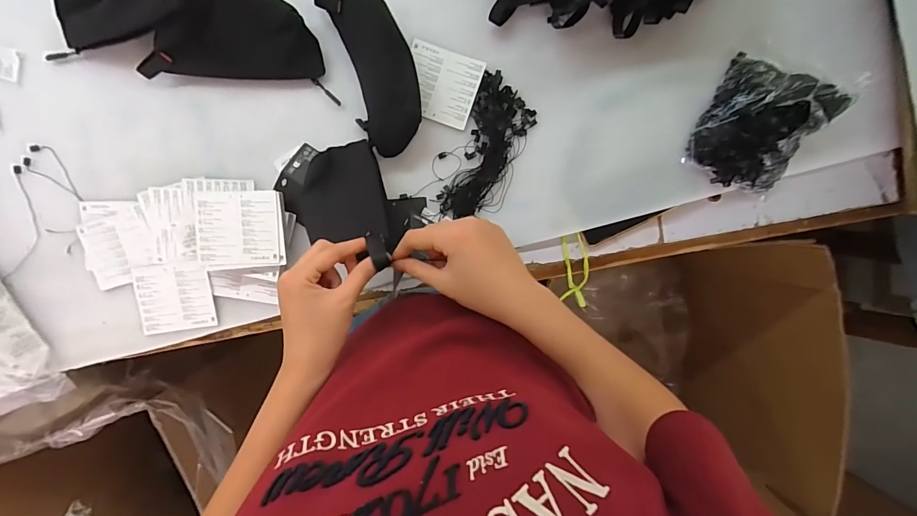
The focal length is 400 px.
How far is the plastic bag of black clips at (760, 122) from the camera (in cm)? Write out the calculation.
Edges: (807, 74), (741, 190)
Real size ≈ 16.6 cm
Size in the image = √((807 − 741)² + (190 − 74)²) = 133 px
Depth = focal length × real size / size in the image = 400 × 16.6 / 133 = 49.9 cm
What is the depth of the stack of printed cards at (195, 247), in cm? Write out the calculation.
Edges: (76, 233), (289, 234)
Real size ≈ 26.9 cm
Size in the image = √((289 − 76)² + (234 − 233)²) = 213 px
Depth = focal length × real size / size in the image = 400 × 26.9 / 213 = 50.5 cm
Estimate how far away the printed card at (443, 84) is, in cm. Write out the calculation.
Edges: (410, 46), (484, 72)
Real size ≈ 10.2 cm
Size in the image = √((484 − 410)² + (72 − 46)²) = 78 px
Depth = focal length × real size / size in the image = 400 × 10.2 / 78 = 52.3 cm
